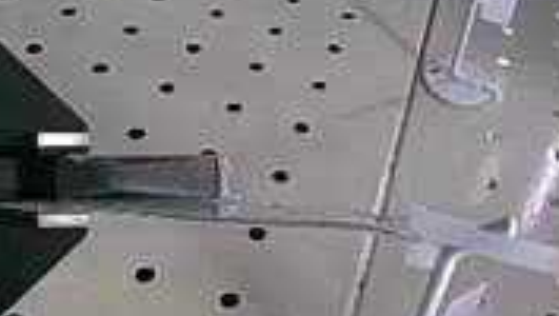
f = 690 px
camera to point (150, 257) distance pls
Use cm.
23.3 centimeters.
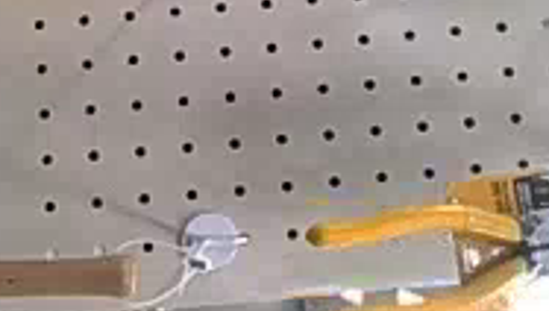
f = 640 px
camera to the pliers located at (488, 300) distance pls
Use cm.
30.8 centimeters.
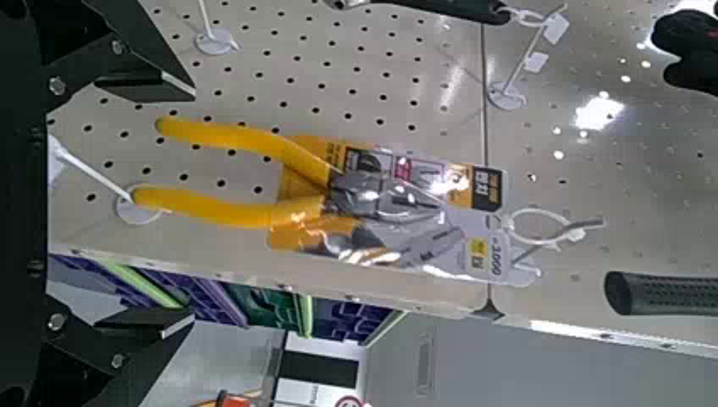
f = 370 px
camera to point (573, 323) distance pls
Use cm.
26.8 centimeters.
